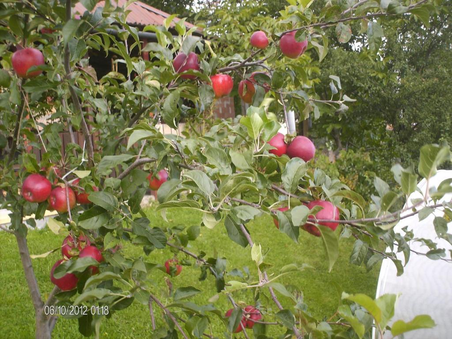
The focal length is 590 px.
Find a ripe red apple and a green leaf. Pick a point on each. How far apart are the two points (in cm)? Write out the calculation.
Ripe red apple: pixel (322, 214), depth ≈ 111.5 cm
Green leaf: pixel (329, 244), depth ≈ 101.8 cm
Gap across the image ≈ 4.5 cm
Depth gap = 111.5 - 101.8 = 9.7 cm
Distance = √(gap across the image² + depth gap²) = √(4.5² + 9.7²) = 10.7 cm
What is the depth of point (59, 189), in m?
1.391
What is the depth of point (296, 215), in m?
1.001
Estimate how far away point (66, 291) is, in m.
1.333
